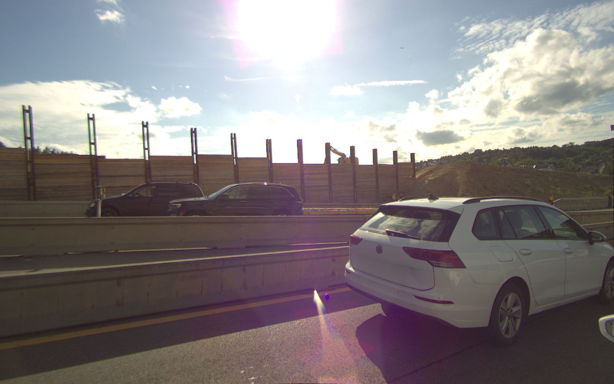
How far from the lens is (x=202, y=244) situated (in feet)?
26.6

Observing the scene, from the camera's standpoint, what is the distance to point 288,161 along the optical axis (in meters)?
27.7

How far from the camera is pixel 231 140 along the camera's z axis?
25.0 m

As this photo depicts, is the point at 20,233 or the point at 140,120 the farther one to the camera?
the point at 140,120

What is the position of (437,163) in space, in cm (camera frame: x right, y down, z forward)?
(1780, -419, 4374)

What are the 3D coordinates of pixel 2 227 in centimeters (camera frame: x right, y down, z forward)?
(-648, 67, 665)

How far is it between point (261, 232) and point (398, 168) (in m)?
29.6

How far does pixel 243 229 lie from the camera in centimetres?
844

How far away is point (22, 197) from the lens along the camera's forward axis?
1810 centimetres

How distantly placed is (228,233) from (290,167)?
1979cm

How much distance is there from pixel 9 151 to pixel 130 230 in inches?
654

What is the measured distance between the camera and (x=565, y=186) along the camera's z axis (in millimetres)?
46746

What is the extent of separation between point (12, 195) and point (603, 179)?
88497 millimetres

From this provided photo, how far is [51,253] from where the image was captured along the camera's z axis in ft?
22.4

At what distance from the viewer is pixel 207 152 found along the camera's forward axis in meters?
23.9

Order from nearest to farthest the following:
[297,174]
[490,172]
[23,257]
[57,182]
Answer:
[23,257]
[57,182]
[297,174]
[490,172]

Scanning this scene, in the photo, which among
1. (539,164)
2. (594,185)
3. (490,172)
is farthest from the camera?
(539,164)

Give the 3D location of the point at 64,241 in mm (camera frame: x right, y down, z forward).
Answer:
(-5489, 1014, 7056)

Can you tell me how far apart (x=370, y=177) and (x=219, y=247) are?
87.6ft

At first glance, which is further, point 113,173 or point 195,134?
point 195,134

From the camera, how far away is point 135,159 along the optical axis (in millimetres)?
21201

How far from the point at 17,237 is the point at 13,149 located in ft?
51.6

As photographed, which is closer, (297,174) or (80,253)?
(80,253)
